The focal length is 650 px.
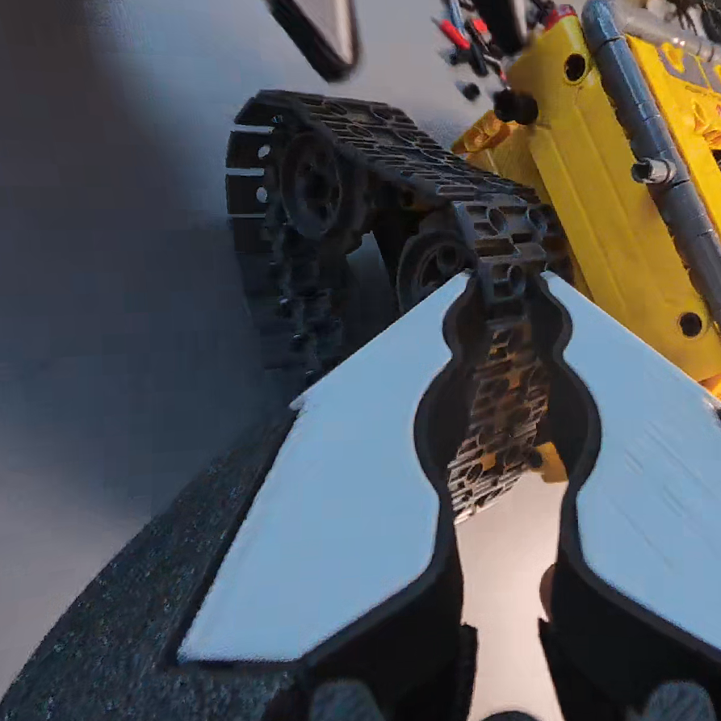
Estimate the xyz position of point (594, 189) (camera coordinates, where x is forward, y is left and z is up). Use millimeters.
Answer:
(141, -55, 40)

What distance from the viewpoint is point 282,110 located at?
175 millimetres

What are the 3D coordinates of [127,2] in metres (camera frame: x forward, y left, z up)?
(0.229, 0.069, 0.115)

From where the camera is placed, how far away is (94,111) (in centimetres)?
21.2

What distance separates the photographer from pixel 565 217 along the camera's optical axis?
147 millimetres

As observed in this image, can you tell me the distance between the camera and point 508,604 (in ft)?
0.71

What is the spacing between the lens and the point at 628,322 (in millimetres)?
137

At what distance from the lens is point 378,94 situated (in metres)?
0.27

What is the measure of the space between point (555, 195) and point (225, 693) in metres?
0.12

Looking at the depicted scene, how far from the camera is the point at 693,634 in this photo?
0.06 metres

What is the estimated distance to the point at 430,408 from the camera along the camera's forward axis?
3.80 inches

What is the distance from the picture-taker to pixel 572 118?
14.3cm

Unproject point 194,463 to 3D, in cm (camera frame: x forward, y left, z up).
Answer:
(19.1, 4.0, -2.6)
